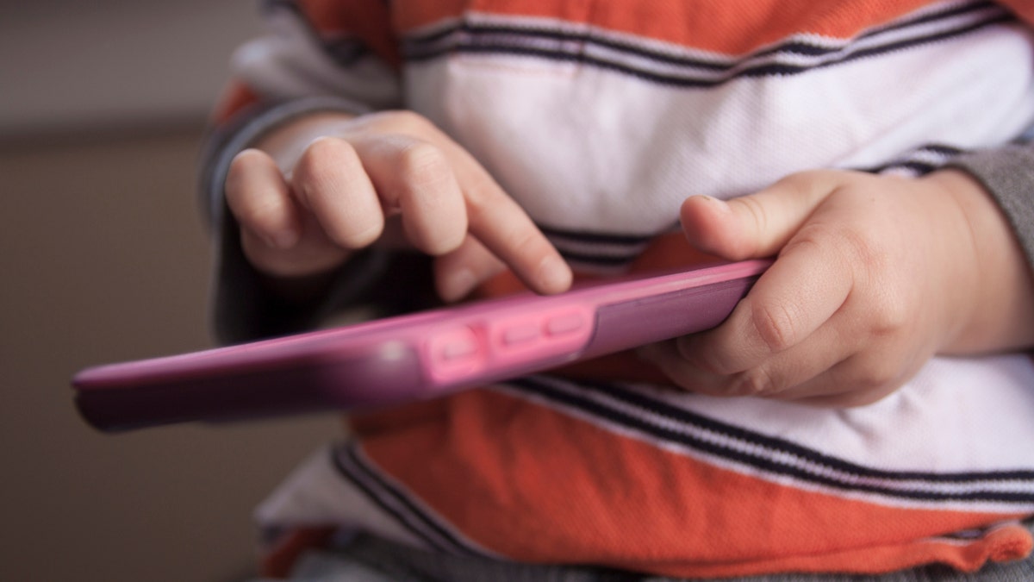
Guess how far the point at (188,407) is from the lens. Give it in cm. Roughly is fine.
22 cm.
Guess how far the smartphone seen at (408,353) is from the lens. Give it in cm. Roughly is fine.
21 cm.
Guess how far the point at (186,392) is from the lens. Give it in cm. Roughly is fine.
21 cm.
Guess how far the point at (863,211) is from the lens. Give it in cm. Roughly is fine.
28 cm.
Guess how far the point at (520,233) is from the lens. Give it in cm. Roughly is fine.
29 cm.
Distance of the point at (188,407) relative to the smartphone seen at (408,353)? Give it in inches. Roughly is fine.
2 in.
